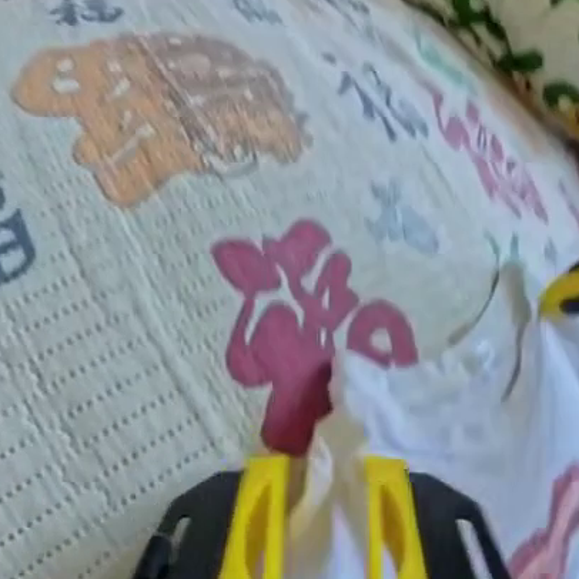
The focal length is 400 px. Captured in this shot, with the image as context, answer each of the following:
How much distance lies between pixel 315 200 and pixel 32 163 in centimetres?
17.9

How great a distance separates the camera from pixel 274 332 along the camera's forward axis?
0.217m

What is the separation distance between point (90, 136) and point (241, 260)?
12.6 cm

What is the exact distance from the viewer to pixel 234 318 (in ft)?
0.693

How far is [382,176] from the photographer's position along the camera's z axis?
13.53 inches

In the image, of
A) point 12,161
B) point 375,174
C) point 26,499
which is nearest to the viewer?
point 26,499

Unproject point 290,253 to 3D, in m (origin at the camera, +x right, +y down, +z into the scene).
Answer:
(0.000, -0.022, 0.252)

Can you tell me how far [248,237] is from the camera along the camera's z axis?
244 millimetres

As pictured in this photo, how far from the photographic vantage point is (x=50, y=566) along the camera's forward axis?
11.7 centimetres

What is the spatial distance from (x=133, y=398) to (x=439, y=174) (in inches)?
14.19

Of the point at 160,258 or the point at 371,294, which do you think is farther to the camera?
the point at 371,294

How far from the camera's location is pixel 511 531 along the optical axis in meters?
0.225

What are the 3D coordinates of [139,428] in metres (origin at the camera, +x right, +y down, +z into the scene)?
(-0.067, 0.057, 0.163)

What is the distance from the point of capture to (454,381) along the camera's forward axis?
0.859 ft

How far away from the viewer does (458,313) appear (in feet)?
1.002

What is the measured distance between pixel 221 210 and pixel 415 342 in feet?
0.493

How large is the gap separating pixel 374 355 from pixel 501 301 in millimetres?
181

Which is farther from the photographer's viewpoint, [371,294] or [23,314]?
[371,294]

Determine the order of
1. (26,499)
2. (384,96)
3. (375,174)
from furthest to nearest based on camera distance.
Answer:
1. (384,96)
2. (375,174)
3. (26,499)

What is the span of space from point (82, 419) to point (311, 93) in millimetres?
327

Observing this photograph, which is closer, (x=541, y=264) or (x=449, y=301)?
(x=449, y=301)

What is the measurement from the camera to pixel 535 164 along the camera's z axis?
2.188 ft

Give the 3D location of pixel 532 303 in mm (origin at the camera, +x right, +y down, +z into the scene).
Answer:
(248, -3, 378)
